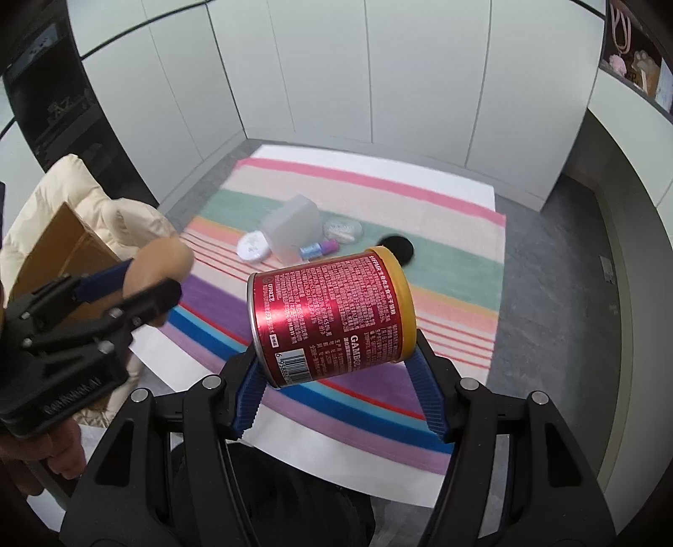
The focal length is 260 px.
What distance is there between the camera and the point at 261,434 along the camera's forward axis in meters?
0.251

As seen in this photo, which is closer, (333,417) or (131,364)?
(333,417)

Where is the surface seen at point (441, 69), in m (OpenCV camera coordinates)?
(0.393, -0.749, 0.723)

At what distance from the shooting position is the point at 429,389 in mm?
79

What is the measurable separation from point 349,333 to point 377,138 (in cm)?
125.2

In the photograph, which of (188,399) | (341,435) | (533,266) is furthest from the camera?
(533,266)

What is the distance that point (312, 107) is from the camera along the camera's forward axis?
115.1cm

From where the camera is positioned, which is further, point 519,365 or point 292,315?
point 519,365

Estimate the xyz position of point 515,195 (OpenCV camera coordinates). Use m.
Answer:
(0.845, -0.330, 0.991)

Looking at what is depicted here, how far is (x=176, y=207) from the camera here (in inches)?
48.45

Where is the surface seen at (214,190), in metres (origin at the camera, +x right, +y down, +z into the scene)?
(-0.669, -0.403, 1.253)

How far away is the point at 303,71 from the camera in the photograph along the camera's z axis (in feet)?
3.216

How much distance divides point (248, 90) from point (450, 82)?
1.097m

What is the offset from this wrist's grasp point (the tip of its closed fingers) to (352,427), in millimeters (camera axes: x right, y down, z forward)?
(15, 146, 122)

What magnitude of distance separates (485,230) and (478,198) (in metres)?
0.080

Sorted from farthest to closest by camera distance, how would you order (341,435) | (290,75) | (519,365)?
(290,75) → (519,365) → (341,435)

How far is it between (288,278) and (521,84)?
3.531 ft

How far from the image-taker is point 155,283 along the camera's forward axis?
0.131 m

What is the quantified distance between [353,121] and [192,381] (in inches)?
48.42

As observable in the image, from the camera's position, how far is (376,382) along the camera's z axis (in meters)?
0.278

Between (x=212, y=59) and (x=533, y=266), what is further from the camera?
(x=212, y=59)

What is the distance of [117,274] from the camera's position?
0.139m

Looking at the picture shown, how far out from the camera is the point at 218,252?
0.406 meters

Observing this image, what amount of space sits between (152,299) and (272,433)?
0.225 m

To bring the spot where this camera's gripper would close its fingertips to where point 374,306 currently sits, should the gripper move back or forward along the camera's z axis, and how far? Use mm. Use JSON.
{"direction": "back", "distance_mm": 35}

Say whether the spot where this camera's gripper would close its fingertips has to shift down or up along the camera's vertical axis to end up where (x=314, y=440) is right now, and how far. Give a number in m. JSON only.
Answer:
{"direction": "down", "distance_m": 0.163}

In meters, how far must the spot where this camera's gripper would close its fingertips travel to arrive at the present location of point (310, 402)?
0.191
